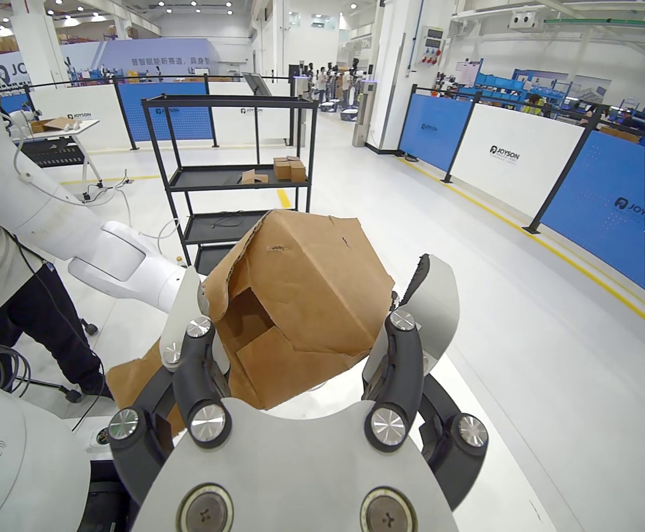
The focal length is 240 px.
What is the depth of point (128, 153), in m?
3.219
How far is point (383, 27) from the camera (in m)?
3.267
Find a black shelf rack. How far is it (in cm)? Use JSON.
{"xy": [213, 233], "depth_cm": 138.7}
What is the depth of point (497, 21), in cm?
356.1
